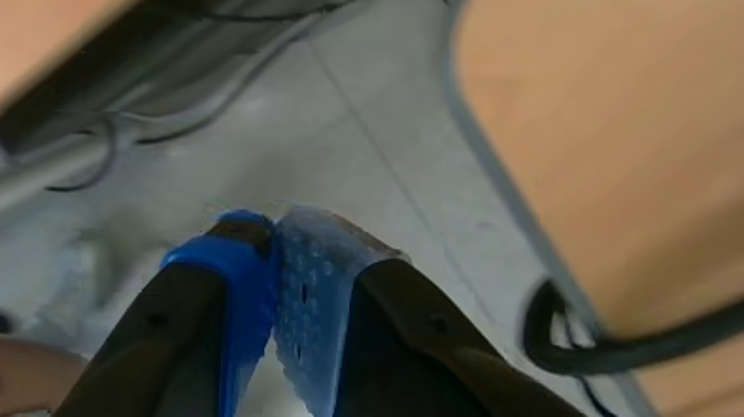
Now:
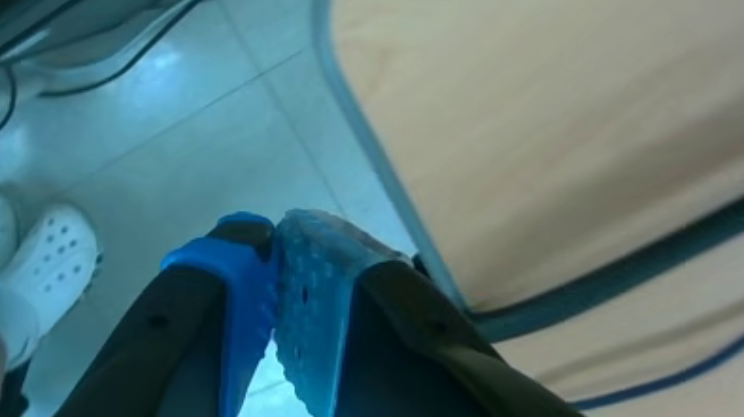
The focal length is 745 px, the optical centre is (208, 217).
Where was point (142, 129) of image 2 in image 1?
[236, 171]
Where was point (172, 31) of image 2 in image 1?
[264, 73]
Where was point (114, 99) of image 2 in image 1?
[207, 143]
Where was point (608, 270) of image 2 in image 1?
out of view
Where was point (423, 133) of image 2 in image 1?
[555, 161]
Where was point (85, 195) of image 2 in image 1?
[182, 238]
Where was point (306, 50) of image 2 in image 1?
[398, 85]
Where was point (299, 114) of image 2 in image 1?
[393, 149]
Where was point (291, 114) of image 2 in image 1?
[385, 149]
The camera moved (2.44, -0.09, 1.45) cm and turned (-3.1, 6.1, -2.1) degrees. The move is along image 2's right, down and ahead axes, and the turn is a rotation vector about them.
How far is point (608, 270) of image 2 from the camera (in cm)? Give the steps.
Match in image 1: out of view, so can't triangulate
Depth by eye ≈ 29.6 cm
